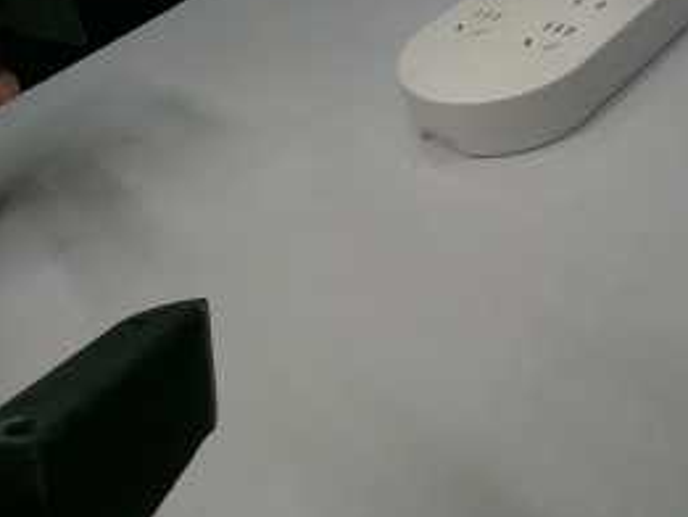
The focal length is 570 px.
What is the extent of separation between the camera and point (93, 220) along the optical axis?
35.0cm

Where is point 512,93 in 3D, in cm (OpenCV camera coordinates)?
(7.0, -6.8, 23.1)

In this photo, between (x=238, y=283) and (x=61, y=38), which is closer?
(x=238, y=283)

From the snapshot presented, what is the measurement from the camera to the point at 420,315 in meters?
0.213

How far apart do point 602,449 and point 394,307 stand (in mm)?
93

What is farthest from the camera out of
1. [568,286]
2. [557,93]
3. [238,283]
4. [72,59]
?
[72,59]

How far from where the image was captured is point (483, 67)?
253 millimetres

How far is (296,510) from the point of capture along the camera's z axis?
0.181 metres

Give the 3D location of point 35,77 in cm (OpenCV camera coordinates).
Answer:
(-30.2, -17.9, 62.1)

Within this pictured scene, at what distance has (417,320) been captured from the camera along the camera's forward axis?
0.212 metres

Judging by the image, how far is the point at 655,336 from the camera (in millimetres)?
171

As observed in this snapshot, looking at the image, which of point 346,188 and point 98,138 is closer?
point 346,188

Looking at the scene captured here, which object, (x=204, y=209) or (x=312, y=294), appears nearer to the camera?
(x=312, y=294)

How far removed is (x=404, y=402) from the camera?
0.628 ft

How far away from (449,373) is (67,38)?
0.265 meters

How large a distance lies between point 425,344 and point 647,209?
9.9 centimetres

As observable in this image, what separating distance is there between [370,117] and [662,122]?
5.93 inches

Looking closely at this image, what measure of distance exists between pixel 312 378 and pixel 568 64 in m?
0.165

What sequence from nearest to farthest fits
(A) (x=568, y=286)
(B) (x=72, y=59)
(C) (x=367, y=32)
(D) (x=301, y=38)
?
(A) (x=568, y=286) → (C) (x=367, y=32) → (D) (x=301, y=38) → (B) (x=72, y=59)

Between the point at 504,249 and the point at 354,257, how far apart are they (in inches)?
2.55

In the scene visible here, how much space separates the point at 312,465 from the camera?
189 millimetres

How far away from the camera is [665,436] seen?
15.0 cm

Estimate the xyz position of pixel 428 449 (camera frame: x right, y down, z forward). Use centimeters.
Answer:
(2.7, 6.0, 17.6)
